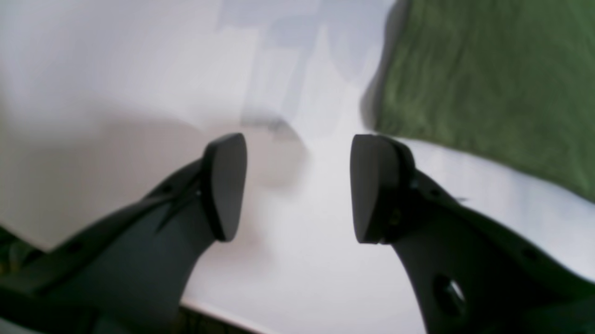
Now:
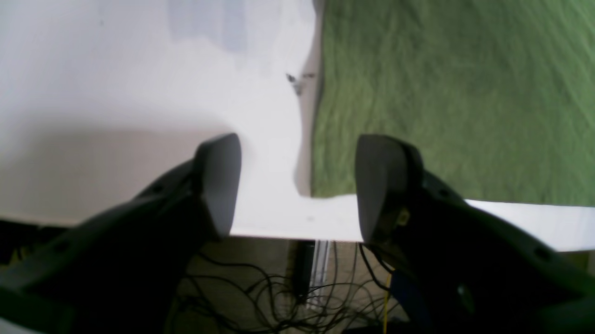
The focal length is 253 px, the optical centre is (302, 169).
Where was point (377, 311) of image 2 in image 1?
out of view
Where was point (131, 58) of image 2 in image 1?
[289, 156]
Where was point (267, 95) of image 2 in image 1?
hidden
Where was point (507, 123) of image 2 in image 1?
out of view
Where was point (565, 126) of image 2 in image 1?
out of view
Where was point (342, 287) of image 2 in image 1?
out of view
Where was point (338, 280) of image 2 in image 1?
out of view
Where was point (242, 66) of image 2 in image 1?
hidden
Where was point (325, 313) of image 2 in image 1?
out of view
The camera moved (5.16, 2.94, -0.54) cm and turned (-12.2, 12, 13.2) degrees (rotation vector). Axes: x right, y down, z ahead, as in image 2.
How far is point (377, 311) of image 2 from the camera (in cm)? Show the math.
Same point in image 1: out of view, so can't triangulate
Estimated depth ≈ 105.9 cm
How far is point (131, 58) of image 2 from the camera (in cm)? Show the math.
Same point in image 1: (289, 156)
Lens distortion: small
Without the rotation = (289, 156) rotated by (12.2, -12, -13.2) degrees = (224, 109)
Shift in x = 224 - 131 = 93 px
Pixels from centre = 224 - 302 = -78 px
Depth = (focal length × move right - pixels from centre × move ahead) / shift = (253 × 5.16 - (-78) × (-0.54)) / 93 = (1305.48 - 42.12) / 93 = 1263.36 / 93 = 13.6 cm
